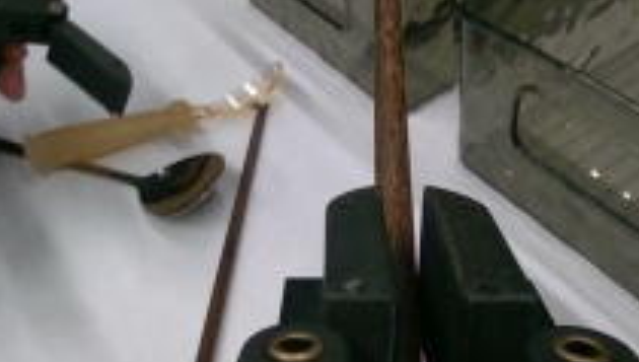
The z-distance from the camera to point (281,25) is 38.0 cm.
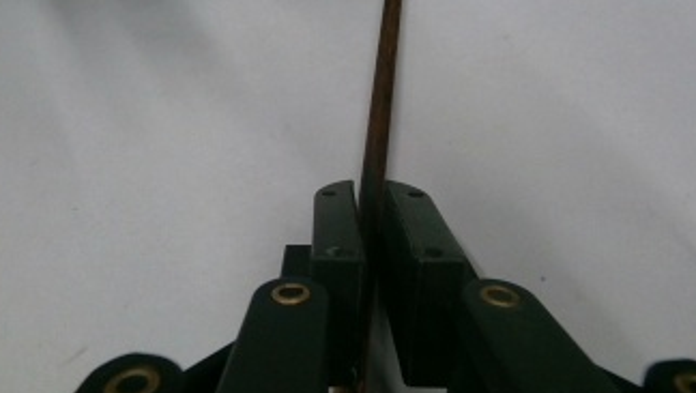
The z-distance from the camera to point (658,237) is 11.3 cm.
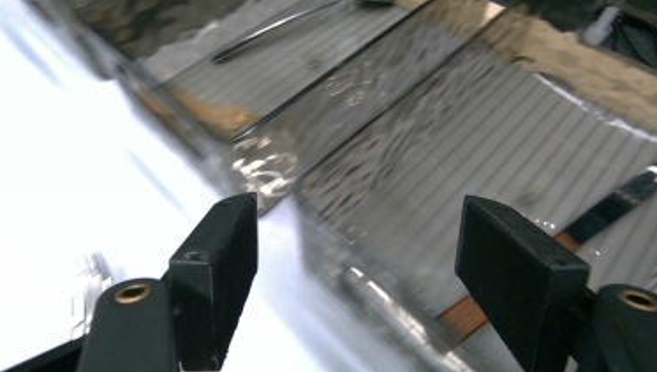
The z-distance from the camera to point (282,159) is 21.5 cm.
